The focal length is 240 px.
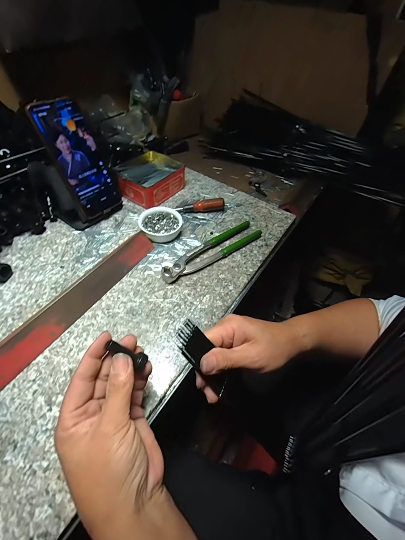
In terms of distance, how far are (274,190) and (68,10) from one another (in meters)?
0.531

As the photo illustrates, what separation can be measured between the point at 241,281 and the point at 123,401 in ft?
0.783

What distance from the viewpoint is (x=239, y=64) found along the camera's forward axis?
73.1 cm

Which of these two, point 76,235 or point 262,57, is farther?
point 262,57

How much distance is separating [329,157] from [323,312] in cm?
46.1

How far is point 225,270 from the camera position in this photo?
1.274ft

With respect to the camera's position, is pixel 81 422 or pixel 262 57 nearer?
pixel 81 422

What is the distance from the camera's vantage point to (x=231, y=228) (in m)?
0.456

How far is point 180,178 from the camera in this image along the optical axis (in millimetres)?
511

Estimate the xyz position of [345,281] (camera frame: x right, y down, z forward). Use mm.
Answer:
(696, 57, 1176)

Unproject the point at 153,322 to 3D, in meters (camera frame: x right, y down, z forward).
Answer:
(-0.065, 0.069, 0.320)

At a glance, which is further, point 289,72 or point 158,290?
point 289,72

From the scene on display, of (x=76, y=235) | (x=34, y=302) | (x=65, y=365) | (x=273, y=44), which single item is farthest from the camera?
(x=273, y=44)

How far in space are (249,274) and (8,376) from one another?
1.087 ft

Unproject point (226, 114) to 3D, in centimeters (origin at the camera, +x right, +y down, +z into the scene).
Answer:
(7.1, -47.0, 72.9)

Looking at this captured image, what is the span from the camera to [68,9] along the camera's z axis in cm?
44.3

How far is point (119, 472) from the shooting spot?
0.157 metres

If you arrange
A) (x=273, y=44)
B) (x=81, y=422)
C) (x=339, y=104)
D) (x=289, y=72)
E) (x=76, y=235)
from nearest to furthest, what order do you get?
(x=81, y=422) → (x=76, y=235) → (x=273, y=44) → (x=289, y=72) → (x=339, y=104)

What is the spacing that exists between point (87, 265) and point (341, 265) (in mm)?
1121

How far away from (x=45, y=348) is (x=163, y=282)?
167 mm

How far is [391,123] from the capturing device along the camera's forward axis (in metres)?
0.713

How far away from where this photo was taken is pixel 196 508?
32.4 cm

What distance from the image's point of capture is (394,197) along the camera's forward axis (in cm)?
78.2
